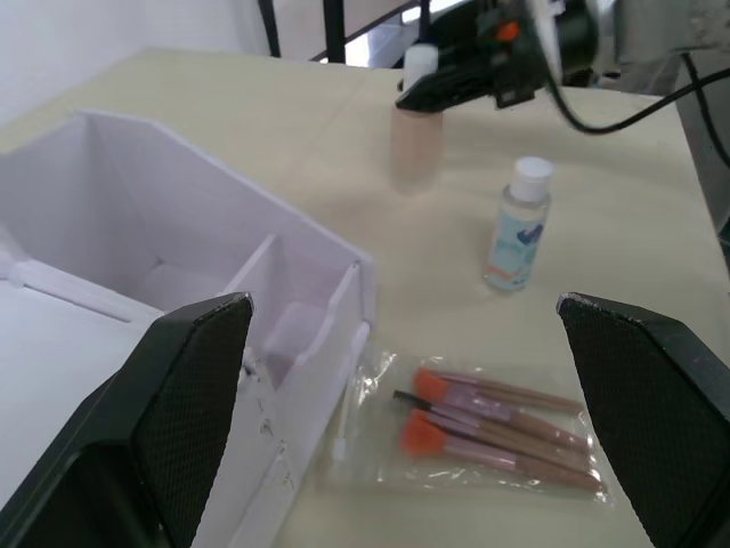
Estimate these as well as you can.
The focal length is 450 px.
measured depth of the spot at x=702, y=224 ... 390 mm
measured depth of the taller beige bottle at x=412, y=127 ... 363 mm
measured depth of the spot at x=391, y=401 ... 279 mm
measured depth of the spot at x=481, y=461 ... 247 mm
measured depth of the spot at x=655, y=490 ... 68 mm
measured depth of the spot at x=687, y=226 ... 388 mm
